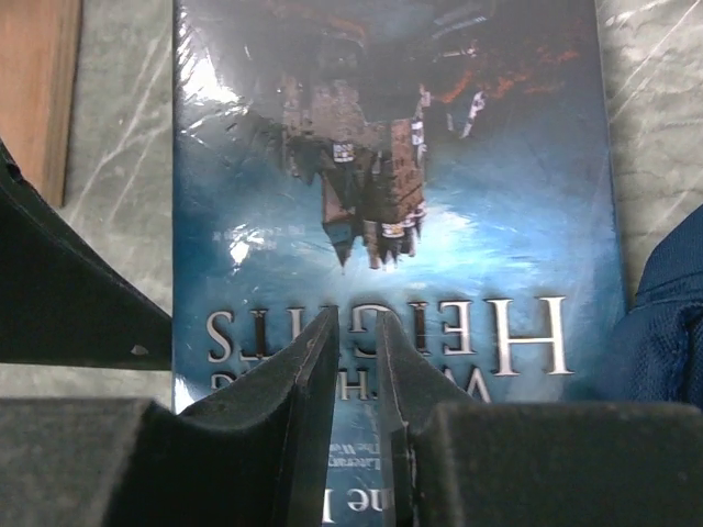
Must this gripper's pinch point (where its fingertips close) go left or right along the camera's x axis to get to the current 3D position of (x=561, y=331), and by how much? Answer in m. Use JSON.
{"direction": "right", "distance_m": 0.063}

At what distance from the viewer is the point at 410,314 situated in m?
0.151

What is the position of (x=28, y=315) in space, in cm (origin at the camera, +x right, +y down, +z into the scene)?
(-10.3, 1.7, 15.6)

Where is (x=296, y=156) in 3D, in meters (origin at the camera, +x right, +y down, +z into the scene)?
(-0.019, -0.036, 0.162)

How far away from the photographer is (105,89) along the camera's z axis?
11.40 inches

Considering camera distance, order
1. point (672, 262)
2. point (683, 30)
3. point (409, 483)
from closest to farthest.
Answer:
point (409, 483) → point (672, 262) → point (683, 30)

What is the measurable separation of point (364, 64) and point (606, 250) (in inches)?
3.90

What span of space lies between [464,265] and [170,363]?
0.104 m

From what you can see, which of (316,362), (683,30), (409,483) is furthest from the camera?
(683,30)

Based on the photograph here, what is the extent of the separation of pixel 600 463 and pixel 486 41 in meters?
0.154

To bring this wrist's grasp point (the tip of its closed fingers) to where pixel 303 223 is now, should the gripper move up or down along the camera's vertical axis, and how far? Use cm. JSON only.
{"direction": "up", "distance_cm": 3.1}

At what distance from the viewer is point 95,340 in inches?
6.42

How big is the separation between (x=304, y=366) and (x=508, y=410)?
2.68 inches

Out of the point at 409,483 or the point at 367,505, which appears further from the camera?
the point at 367,505

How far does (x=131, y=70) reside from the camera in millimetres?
280

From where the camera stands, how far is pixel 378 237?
155 millimetres

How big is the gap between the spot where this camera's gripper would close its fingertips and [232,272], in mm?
46

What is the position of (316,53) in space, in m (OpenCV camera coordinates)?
(-0.012, -0.072, 0.163)

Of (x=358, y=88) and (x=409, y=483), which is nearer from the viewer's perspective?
(x=409, y=483)

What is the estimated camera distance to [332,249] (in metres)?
0.157

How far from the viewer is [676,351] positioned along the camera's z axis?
0.114m

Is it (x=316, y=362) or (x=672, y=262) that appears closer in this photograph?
(x=316, y=362)

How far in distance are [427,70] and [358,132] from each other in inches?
1.21

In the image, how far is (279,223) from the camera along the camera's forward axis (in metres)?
0.161

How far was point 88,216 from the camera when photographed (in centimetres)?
28.9

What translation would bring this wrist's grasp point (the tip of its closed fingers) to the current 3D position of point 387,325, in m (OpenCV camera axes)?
(0.008, -0.002, -0.023)

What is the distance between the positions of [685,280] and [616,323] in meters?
0.025
